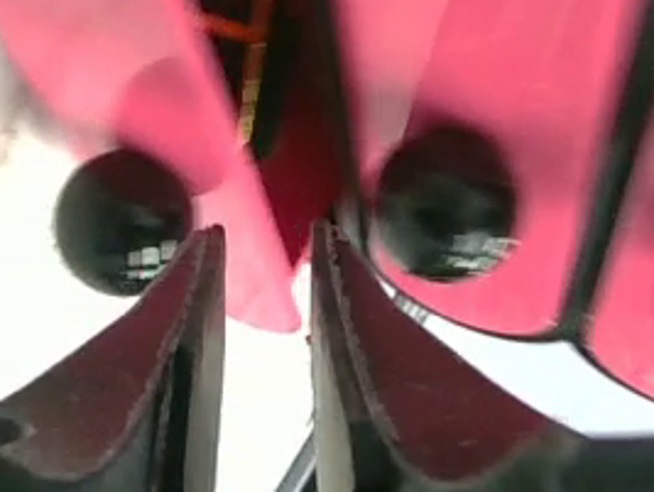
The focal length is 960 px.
| the spot at (211, 201) camera distance | 20.3 cm |
| sensor-to-spot at (246, 441) distance | 46.5 cm |
| the spot at (23, 84) depth value | 20.5 cm |
| lens-to-spot at (650, 64) distance | 15.1 cm |
